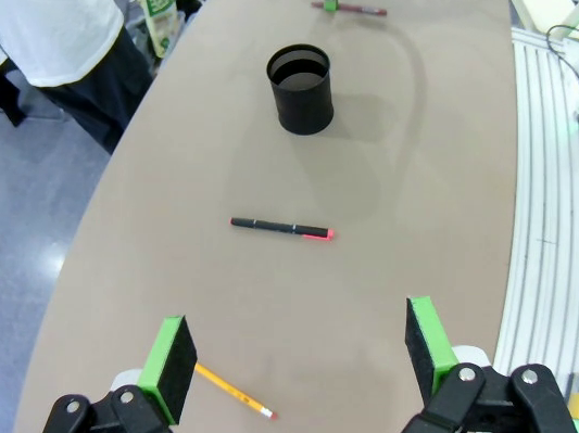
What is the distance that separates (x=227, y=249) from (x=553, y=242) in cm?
53.6

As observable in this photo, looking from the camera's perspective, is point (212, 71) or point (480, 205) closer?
point (480, 205)

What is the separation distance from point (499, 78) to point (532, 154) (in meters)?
0.179

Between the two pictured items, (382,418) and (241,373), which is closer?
(382,418)

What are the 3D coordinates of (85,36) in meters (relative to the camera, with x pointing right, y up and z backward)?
(-0.510, 0.446, -0.820)

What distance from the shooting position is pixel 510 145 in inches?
19.92

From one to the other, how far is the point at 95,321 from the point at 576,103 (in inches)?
38.62

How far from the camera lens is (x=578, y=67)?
66.6 cm

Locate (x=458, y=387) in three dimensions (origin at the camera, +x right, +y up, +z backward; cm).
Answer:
(4.3, -4.4, -8.8)

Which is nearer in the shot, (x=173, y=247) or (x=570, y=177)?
(x=173, y=247)

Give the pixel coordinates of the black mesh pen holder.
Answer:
(302, 87)

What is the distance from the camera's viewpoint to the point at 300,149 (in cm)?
54.8

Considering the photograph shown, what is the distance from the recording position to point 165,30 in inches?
68.27

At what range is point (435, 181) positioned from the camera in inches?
19.77

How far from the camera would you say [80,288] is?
1.685 feet

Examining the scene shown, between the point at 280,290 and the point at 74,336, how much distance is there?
0.306m

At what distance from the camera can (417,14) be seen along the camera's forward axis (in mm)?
627

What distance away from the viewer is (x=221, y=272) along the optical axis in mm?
495
